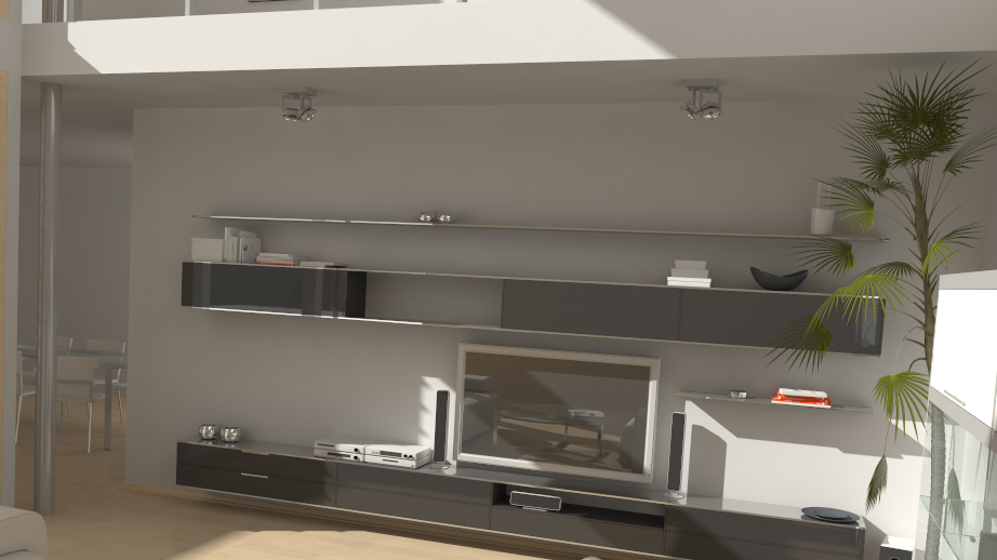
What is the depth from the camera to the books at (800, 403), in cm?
521.8
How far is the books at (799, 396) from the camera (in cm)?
521.6
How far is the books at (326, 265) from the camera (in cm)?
612.6
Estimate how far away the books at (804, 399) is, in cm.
521.2
